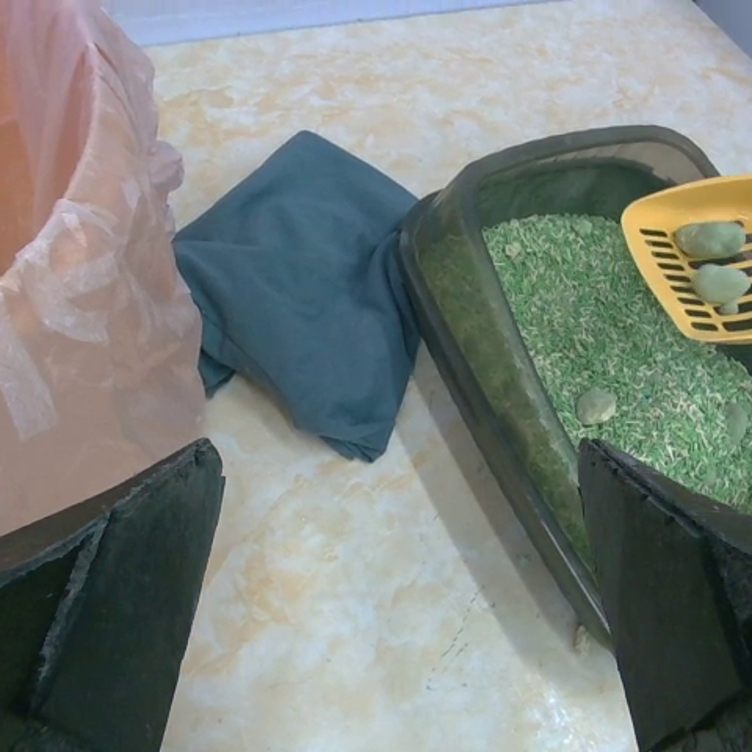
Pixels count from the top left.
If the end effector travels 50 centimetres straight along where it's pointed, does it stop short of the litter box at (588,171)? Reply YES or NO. NO
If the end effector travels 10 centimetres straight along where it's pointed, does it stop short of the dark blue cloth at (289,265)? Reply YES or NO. YES
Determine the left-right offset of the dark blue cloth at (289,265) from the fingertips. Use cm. Left: 7.6 centimetres
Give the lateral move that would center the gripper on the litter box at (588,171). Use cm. Right: 14.4 centimetres
